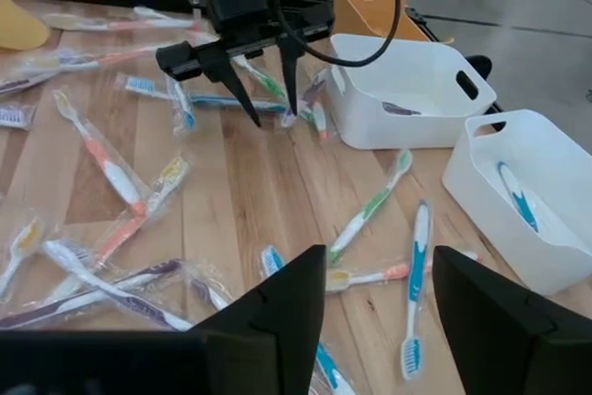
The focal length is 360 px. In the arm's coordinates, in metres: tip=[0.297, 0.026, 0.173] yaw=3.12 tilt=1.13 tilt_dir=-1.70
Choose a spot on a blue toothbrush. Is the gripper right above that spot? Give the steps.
Blue toothbrush: at (521, 198)
Where the gripper would land: below the picture
Offset right in the picture ~ 0.244 m
Offset up in the picture ~ 0.236 m
Picture right, in the arm's axes = (cos(yaw), sin(yaw)) = (cos(3.12), sin(3.12)) = (-1.000, 0.022)
Picture up, in the arm's axes = (-sin(yaw), cos(yaw)) = (-0.022, -1.000)
Move = offset right * picture right + offset up * picture up = 0.244 * (-1.000, 0.022) + 0.236 * (-0.022, -1.000) = (-0.249, -0.231) m
New position = tip + move = (0.297, 0.026) + (-0.249, -0.231) = (0.048, -0.205) m
Length of the move = sqrt((-0.249)**2 + (-0.231)**2) = 0.340 m
Lined up (within 0.02 m)? 0.340 >= 0.02, so no
